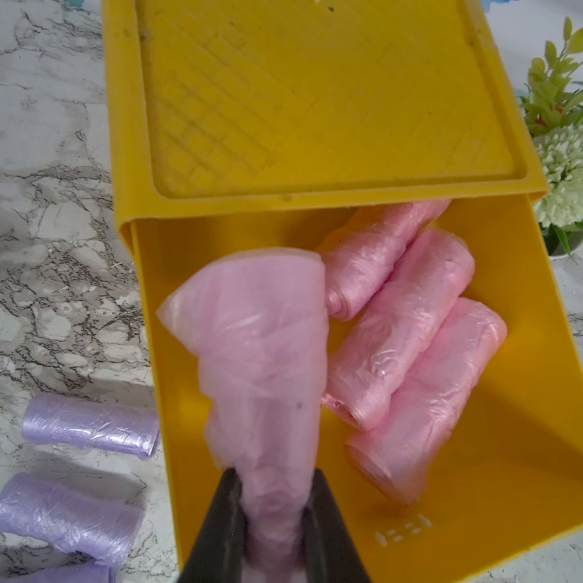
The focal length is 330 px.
Input: Say which is more distant from the camera: the purple roll at [62, 420] or the pink roll at [393, 333].
[a] the pink roll
[b] the purple roll
Output: b
Input: How long is the pink roll at [393, 333] physically?
[a] 1 centimeter
[b] 5 centimeters
[c] 3 centimeters
[d] 11 centimeters
Output: d
